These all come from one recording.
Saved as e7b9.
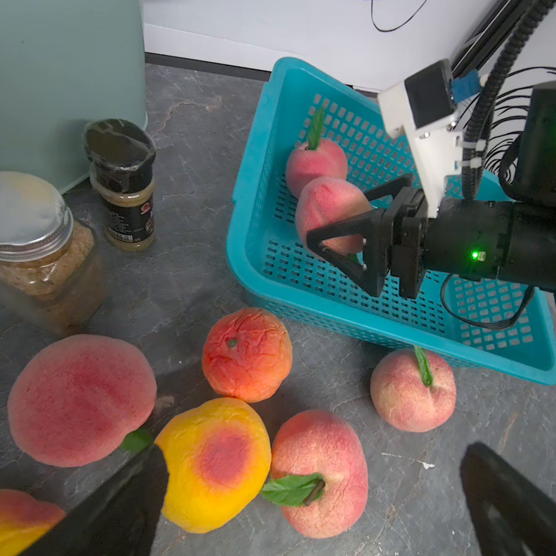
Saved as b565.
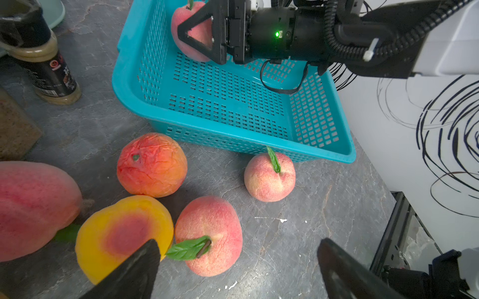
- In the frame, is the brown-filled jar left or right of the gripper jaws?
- Left
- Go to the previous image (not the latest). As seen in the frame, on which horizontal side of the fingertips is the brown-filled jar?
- Left
